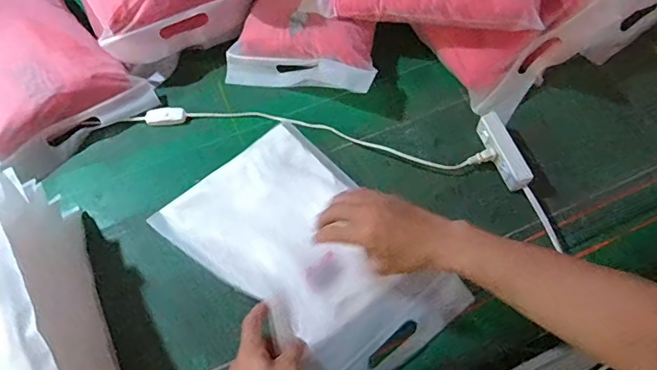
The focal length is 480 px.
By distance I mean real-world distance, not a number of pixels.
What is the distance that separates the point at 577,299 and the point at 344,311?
0.831ft

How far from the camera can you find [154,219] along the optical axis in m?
0.639

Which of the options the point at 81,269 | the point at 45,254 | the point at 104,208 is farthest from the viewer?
the point at 104,208

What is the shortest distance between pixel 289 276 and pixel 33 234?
286 millimetres

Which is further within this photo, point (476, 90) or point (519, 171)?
point (476, 90)

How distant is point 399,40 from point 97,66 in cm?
48.3

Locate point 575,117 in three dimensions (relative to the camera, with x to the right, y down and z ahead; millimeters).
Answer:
(391, -107, 757)

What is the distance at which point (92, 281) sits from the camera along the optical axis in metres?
0.609

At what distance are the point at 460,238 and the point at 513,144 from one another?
241 millimetres

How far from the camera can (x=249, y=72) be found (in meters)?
0.752

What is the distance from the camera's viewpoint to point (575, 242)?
663mm

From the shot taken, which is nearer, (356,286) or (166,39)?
(356,286)

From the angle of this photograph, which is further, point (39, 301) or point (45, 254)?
point (45, 254)

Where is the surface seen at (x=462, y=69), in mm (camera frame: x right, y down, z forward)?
(205, -177, 729)

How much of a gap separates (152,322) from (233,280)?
127 millimetres

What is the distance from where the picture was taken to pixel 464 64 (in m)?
0.723

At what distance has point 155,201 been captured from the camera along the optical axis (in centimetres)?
68.2

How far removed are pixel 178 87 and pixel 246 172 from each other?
0.205 metres

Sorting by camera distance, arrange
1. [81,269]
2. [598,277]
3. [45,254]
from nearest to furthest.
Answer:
[598,277] < [45,254] < [81,269]

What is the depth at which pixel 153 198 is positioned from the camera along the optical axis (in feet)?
2.241

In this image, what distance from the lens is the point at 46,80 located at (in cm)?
66.1

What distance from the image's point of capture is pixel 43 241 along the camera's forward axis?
1.766ft

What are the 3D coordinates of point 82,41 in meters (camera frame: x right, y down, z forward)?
(-0.366, -0.213, 0.707)
